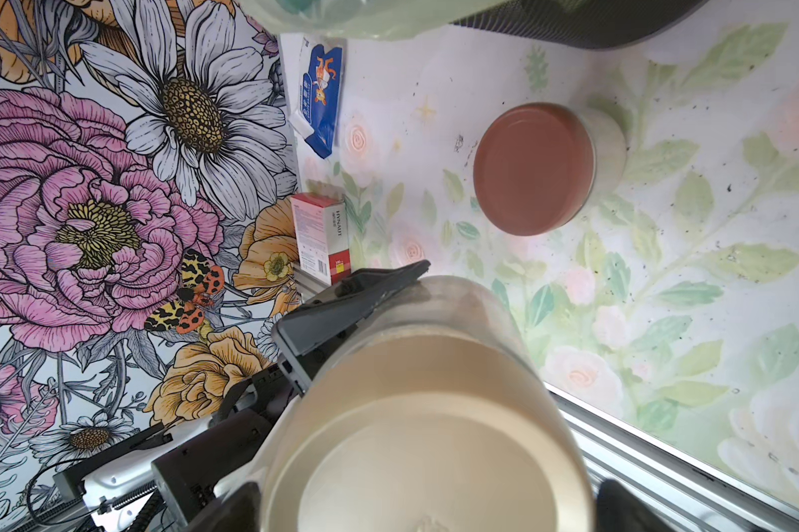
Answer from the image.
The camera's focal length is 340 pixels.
Input: Vertical misalignment, gripper frame, to the reddish-brown lid at x=532, y=168: how much and which way? Roughly is fine.
Output: 61 millimetres up
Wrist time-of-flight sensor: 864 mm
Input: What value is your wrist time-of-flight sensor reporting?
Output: 864 mm
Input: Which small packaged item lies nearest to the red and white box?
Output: The blue and white packet
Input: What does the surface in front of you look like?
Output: It is a pale surface printed with soft pink flowers and green leaves.
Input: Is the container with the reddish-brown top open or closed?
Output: It looks closed
